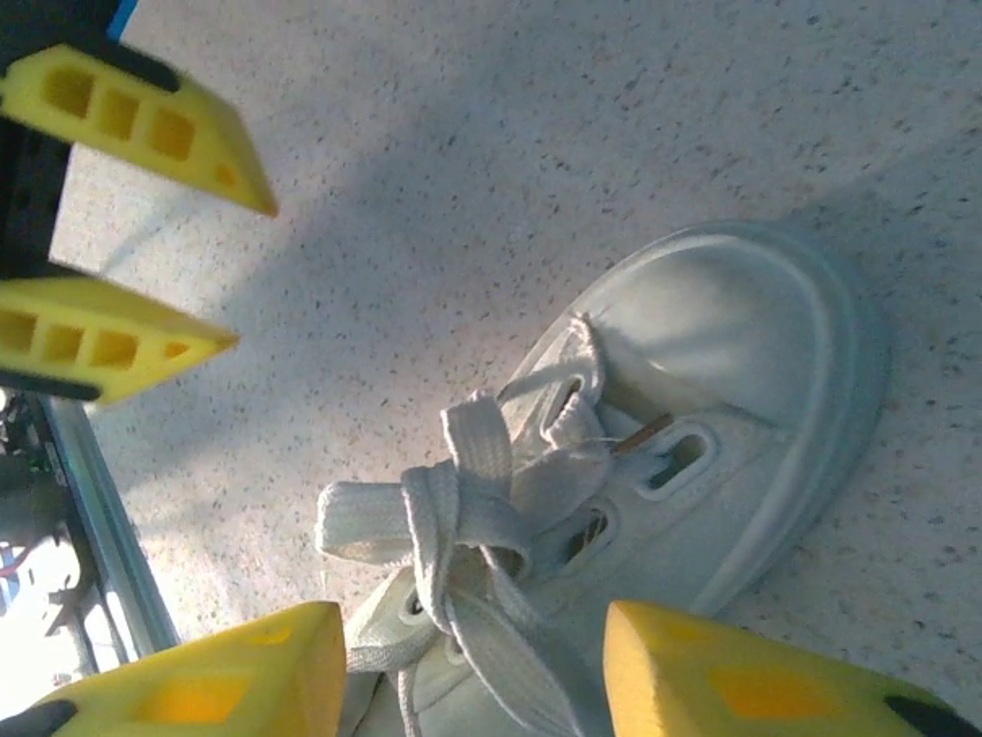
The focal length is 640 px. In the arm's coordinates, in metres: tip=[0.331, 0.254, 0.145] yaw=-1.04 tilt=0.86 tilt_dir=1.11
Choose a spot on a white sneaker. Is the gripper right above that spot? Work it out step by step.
White sneaker: at (727, 348)
Where the gripper would land: (651, 594)
Offset right in the image ≈ 0.025 m
Offset up in the image ≈ 0.061 m
Image right, in the arm's axes = (cos(yaw), sin(yaw)) = (cos(-1.04), sin(-1.04)) = (0.506, -0.862)
Image up, in the arm's axes = (-sin(yaw), cos(yaw)) = (0.862, 0.506)
Move = offset right × image right + offset up × image up = 0.025 × (0.506, -0.862) + 0.061 × (0.862, 0.506) = (0.065, 0.009) m
Target = tip + move = (0.331, 0.254) + (0.065, 0.009) = (0.396, 0.263) m
Distance to move = √(0.065² + 0.009²) = 0.066 m
Lined up (within 0.02 m)? 0.066 ≥ 0.02, so no
